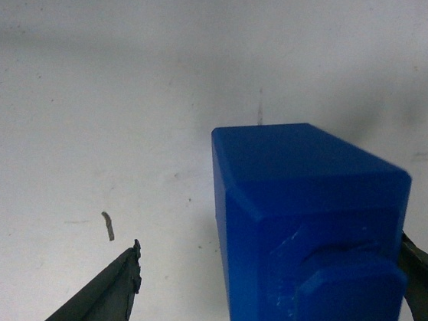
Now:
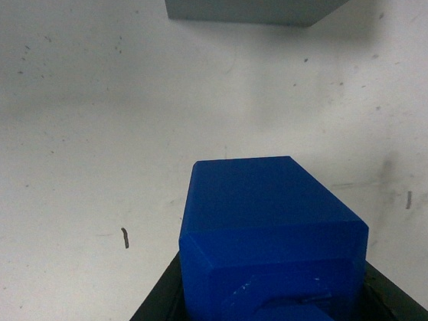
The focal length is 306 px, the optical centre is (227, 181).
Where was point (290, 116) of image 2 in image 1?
[363, 44]
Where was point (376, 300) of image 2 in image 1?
on the gripper
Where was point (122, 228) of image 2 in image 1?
[104, 213]
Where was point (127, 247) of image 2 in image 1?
[112, 240]
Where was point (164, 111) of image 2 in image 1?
[165, 29]
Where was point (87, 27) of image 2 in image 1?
out of view
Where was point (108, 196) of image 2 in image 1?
[80, 165]
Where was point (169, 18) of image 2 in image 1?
out of view
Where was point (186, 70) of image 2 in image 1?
out of view
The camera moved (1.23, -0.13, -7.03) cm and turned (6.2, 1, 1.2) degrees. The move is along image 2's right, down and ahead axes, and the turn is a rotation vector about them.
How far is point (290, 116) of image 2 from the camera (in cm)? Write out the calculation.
Same point in image 1: (363, 44)
Lens distortion: small
With the camera's turn undone = (363, 44) rotated by (-6.2, -1, -1.2) degrees = (349, 80)
Disparity in x = 349 - 290 = 59 px
Pixels from centre = 349 - 227 = 122 px
Depth = (focal length * move right - pixels from centre * move ahead) / disparity = (306 * 1.23 - 122 * (-7.03)) / 59 = (376.38 - (-857.66)) / 59 = 1234.04 / 59 = 20.9 cm
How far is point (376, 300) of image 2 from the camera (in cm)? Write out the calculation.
Same point in image 1: it moves with the camera, so can't triangulate
Depth: about 7.1 cm
